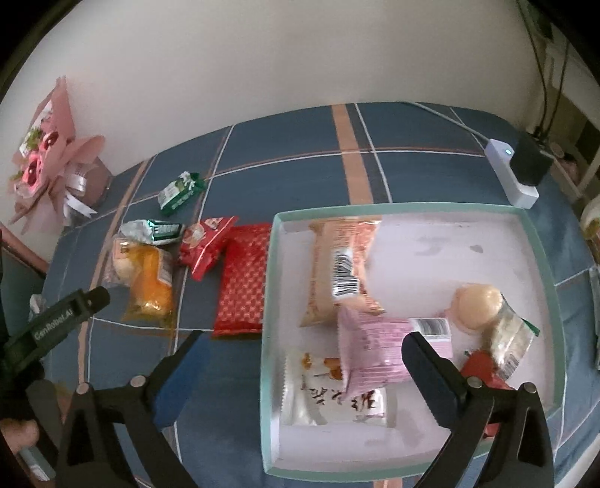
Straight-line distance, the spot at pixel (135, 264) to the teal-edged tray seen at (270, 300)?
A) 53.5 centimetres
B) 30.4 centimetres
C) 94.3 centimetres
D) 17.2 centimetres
D) 17.2 centimetres
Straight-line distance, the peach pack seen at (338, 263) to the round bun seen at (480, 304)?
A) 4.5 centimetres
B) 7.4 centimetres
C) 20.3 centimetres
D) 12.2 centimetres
D) 12.2 centimetres
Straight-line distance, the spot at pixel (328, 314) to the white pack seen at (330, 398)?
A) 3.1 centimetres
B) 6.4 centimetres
B) 6.4 centimetres
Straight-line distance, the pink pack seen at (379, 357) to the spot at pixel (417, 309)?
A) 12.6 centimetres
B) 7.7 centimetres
B) 7.7 centimetres
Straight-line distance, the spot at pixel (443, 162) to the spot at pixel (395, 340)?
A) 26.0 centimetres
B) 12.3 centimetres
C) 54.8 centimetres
A) 26.0 centimetres
